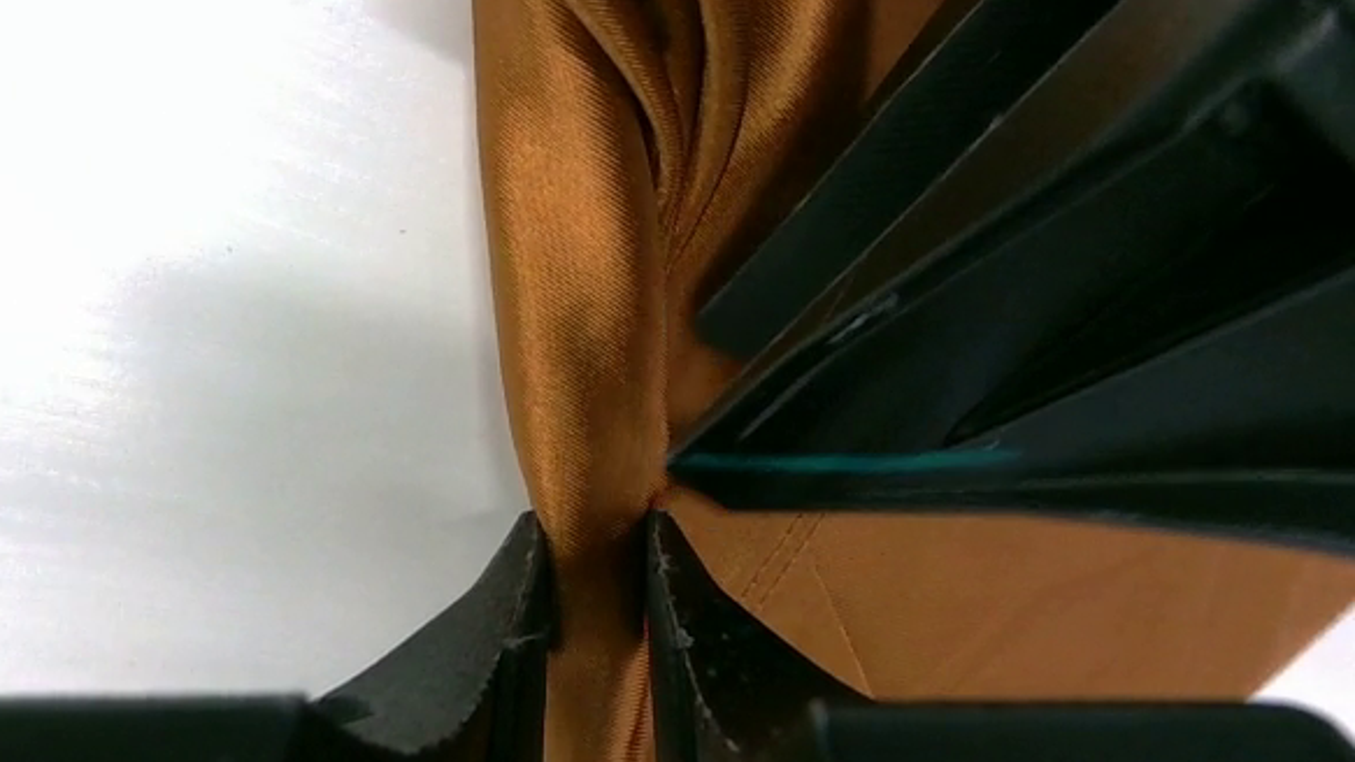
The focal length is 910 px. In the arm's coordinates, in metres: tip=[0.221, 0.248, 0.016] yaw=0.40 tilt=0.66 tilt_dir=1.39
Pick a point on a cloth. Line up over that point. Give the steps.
Cloth: pixel (691, 19)
Where the gripper would land: (595, 544)
Offset right in the image ≈ 0.014 m
Offset up in the image ≈ 0.079 m
Image right, in the arm's axes = (cos(yaw), sin(yaw)) = (cos(0.40), sin(0.40)) = (0.921, 0.389)
Image up, in the arm's axes = (-sin(yaw), cos(yaw)) = (-0.389, 0.921)
Move = offset right × image right + offset up × image up = 0.014 × (0.921, 0.389) + 0.079 × (-0.389, 0.921) = (-0.018, 0.078) m
New position = tip + move = (0.221, 0.248) + (-0.018, 0.078) = (0.203, 0.326) m
Length of the move = √((-0.018)² + 0.078²) = 0.080 m
Lined up to begin with (within 0.02 m)? 0.080 ≥ 0.02, so no
